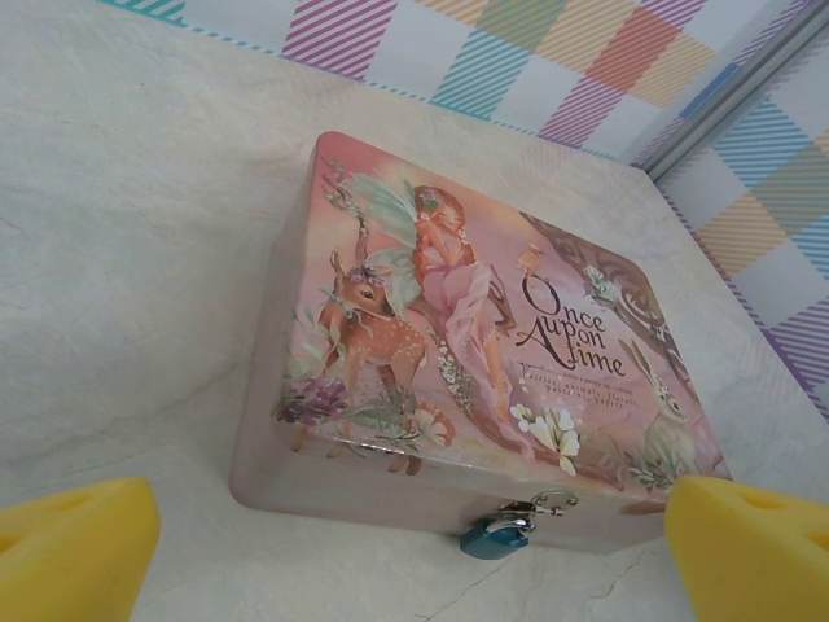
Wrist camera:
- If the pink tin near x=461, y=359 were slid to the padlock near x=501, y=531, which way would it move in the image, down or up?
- down
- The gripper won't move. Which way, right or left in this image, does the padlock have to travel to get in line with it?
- left
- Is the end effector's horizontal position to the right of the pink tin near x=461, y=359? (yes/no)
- no
